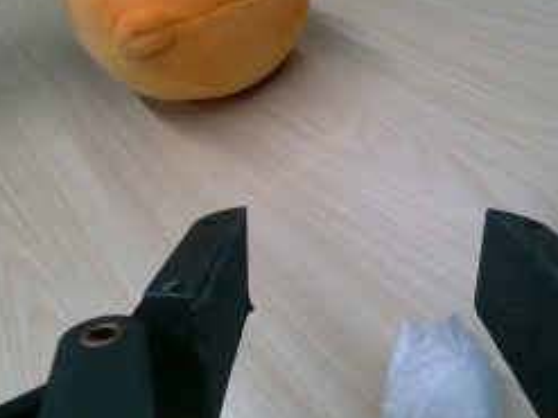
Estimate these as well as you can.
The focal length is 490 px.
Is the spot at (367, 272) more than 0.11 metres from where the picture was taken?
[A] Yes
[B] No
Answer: [A]
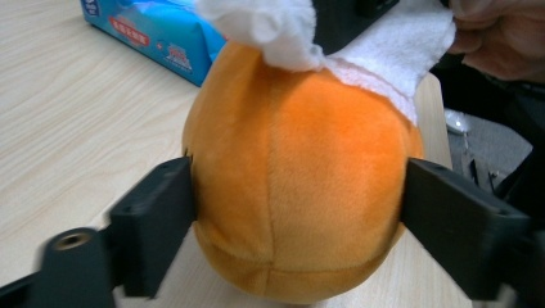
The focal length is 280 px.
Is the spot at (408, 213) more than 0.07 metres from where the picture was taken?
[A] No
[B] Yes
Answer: [B]
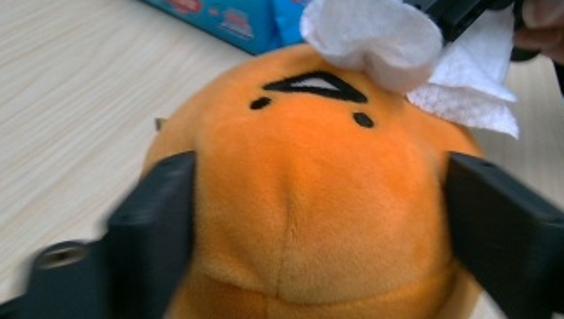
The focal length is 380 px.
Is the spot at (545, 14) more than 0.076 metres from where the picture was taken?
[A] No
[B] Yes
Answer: [B]
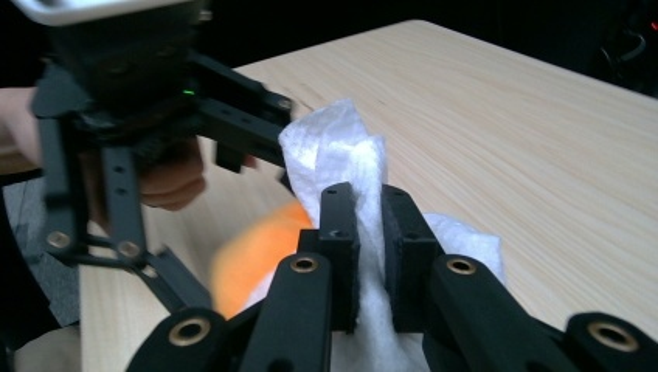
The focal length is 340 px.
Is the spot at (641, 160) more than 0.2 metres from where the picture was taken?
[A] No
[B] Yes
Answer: [B]
